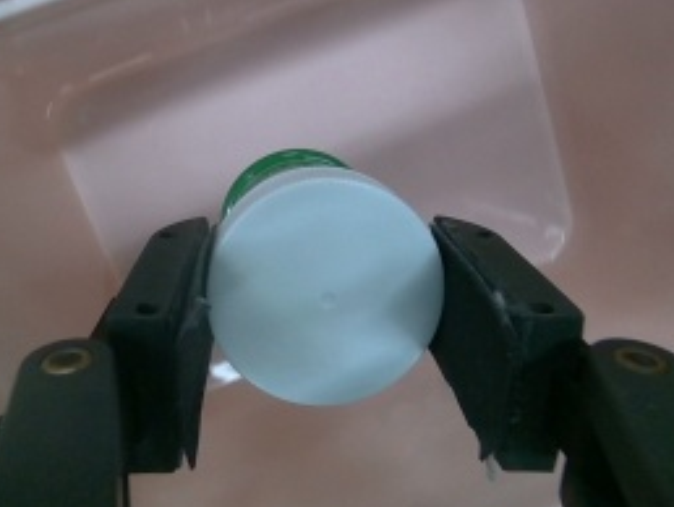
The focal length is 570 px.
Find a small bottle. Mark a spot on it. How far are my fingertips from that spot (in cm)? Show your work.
Where the fingertips would meet: at (315, 265), depth ≈ 11.4 cm
Small bottle: at (325, 270), depth ≈ 9.4 cm
Ahead = object depth − fingertip depth = 9.4 − 11.4 = -2.0 cm
Right of the fingertips ≈ 0.0 cm
Down from the fingertips ≈ 0.0 cm
Total distance = √(ahead² + right² + down²) = √((-2.0)² + 0.0² + 0.0²) = 2.0 cm
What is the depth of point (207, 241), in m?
0.101
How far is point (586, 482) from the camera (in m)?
0.069
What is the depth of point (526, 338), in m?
0.073
